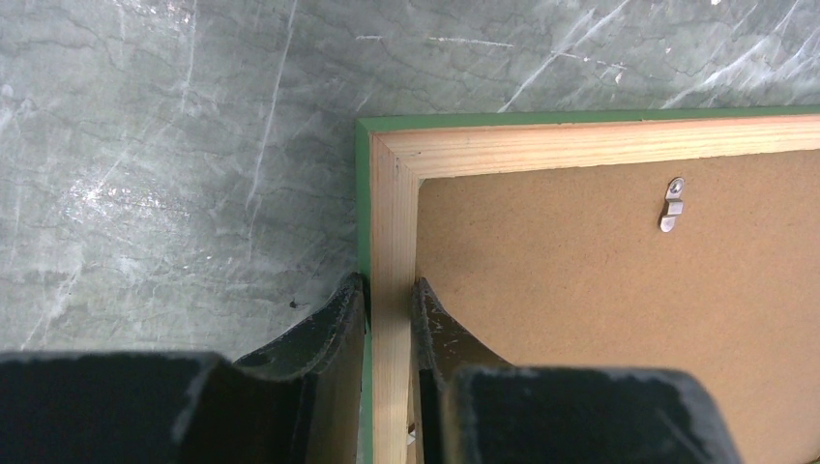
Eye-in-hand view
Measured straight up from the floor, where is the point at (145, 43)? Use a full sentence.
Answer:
The point at (145, 43) is 0.000 meters above the floor.
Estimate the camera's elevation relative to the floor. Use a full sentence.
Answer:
The lens's height over the floor is 0.131 meters.
